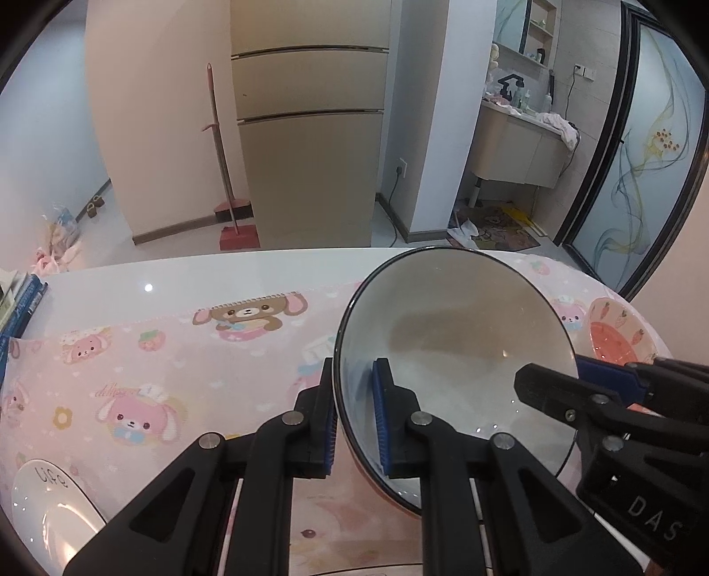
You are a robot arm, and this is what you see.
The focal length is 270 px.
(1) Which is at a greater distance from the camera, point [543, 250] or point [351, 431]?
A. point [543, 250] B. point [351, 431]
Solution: A. point [543, 250]
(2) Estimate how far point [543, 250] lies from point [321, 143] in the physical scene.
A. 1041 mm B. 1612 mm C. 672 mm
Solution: B. 1612 mm
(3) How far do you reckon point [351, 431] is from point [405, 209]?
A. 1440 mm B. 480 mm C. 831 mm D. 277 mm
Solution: A. 1440 mm
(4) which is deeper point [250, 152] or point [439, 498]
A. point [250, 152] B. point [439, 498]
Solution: A. point [250, 152]
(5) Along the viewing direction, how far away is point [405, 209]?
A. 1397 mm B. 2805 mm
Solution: A. 1397 mm
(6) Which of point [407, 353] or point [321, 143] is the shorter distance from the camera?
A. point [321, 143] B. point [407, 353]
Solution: B. point [407, 353]
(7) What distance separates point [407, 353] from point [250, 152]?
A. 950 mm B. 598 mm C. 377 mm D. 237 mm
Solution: A. 950 mm
